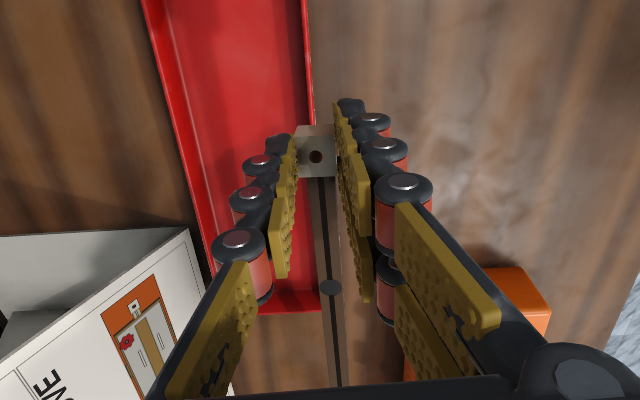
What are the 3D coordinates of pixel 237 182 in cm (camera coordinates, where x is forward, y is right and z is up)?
(30.6, -6.3, 1.3)

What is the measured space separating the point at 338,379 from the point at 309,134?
0.180 meters

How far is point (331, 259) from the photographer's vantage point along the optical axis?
222 mm

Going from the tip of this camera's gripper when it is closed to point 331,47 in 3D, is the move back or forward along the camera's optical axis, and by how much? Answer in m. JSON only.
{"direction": "forward", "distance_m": 0.093}

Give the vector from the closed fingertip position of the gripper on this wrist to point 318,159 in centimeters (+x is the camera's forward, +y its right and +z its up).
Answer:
(1.7, 0.0, 0.5)

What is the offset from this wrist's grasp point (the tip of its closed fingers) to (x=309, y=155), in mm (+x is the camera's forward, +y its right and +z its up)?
(14, -4, 7)

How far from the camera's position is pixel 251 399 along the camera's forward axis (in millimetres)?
57

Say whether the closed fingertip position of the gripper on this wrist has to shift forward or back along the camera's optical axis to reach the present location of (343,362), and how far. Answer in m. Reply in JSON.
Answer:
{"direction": "forward", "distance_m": 0.096}

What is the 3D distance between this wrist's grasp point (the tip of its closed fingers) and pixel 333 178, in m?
0.029

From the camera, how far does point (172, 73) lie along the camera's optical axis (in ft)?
0.828

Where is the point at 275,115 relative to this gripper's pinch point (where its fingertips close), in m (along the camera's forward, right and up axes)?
(0.111, -0.030, 0.045)

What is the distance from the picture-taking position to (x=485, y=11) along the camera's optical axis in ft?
0.826

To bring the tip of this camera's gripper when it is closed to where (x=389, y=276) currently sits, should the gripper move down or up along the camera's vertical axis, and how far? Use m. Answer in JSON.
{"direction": "down", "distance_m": 0.035}

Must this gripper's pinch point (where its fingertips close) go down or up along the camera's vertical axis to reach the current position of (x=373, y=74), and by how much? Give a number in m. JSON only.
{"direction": "up", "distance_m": 0.071}

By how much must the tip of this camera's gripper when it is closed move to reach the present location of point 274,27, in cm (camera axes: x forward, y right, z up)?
(8.2, -2.7, 9.4)

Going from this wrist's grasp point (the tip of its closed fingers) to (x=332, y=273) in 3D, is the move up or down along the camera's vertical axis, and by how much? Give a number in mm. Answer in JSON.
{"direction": "down", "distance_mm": 55}

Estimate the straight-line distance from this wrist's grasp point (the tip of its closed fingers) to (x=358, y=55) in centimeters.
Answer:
12.8

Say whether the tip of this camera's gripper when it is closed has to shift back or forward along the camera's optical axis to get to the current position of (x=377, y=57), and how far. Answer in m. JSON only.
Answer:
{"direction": "forward", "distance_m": 0.096}
